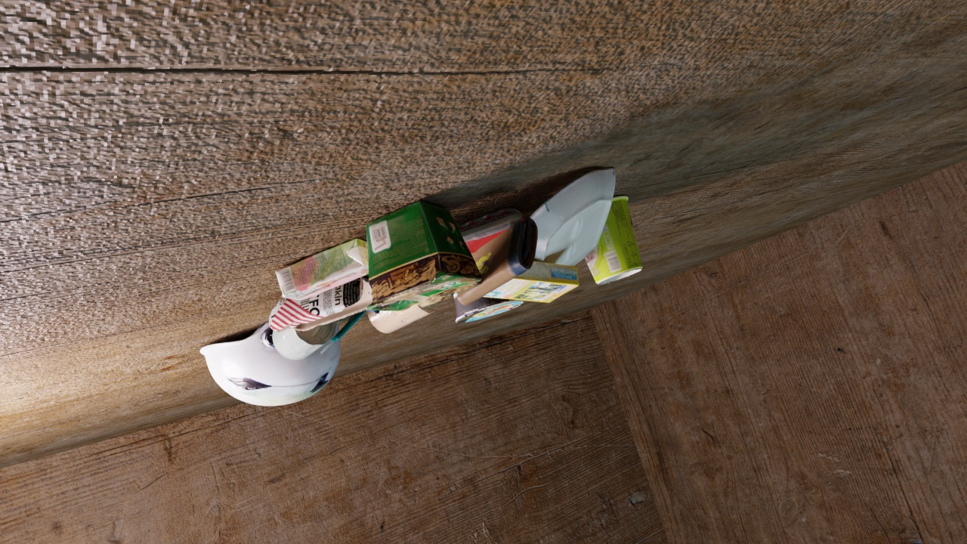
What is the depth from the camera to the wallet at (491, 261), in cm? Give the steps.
Opposite edges: (455, 298), (537, 240)
Real span parallel to the image plane ≈ 12.7 cm
Span in the image = sqrt((537 - 455)^2 + (298 - 240)^2) = 100 px
Focal length ≈ 690 px
Distance from the camera = focal length * real span / span in the image = 690 * 12.7 / 100 = 87.6 cm
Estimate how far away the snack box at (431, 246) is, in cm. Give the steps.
Opposite edges: (368, 279), (472, 255)
Real span parallel to the image plane ≈ 12.8 cm
Span in the image = sqrt((472 - 368)^2 + (279 - 255)^2) = 107 px
Distance from the camera = focal length * real span / span in the image = 690 * 12.8 / 107 = 82.5 cm
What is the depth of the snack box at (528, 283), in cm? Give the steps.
Opposite edges: (484, 296), (577, 269)
Real span parallel to the image plane ≈ 13.7 cm
Span in the image = sqrt((577 - 484)^2 + (296 - 269)^2) = 97 px
Distance from the camera = focal length * real span / span in the image = 690 * 13.7 / 97 = 97.5 cm
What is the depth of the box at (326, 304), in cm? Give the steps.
Opposite edges: (268, 321), (372, 294)
Real span parallel to the image plane ≈ 16.6 cm
Span in the image = sqrt((372 - 268)^2 + (321 - 294)^2) = 107 px
Distance from the camera = focal length * real span / span in the image = 690 * 16.6 / 107 = 107.0 cm
